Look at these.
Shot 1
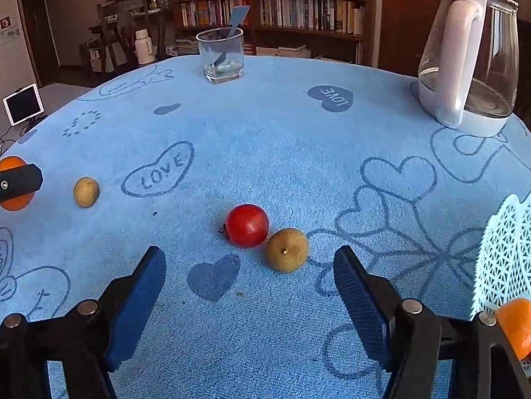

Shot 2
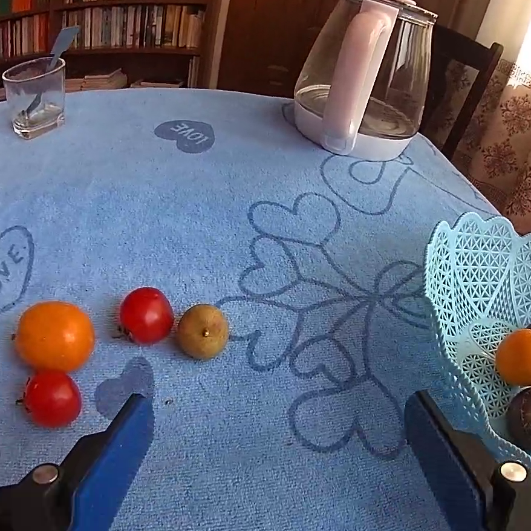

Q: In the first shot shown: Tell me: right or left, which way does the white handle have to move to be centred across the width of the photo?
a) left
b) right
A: a
